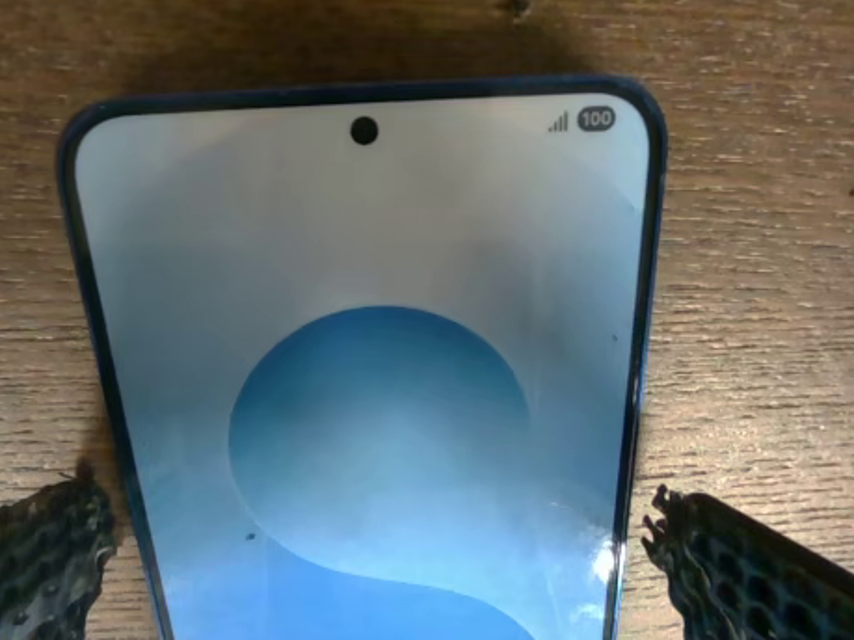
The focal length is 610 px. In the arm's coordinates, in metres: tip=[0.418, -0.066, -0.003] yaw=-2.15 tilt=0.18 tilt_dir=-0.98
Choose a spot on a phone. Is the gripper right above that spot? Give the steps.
Phone: at (363, 250)
Spot straight below the gripper: (389, 519)
Gap right in the image ~ -0.005 m
Gap up in the image ~ 0.044 m
Image right, in the arm's axes = (cos(yaw), sin(yaw)) = (cos(-2.15), sin(-2.15)) = (-0.547, -0.837)
Image up, in the arm's axes = (-sin(yaw), cos(yaw)) = (0.837, -0.547)
Move = gap right * image right + gap up * image up = -0.005 * (-0.547, -0.837) + 0.044 * (0.837, -0.547) = (0.040, -0.020) m
Goal = tip + move = (0.418, -0.066) + (0.040, -0.020) = (0.458, -0.086) m
Distance to move = sqrt(0.040**2 + (-0.020)**2) = 0.045 m
Lined up (within 0.02 m)? 0.045 >= 0.02, so no
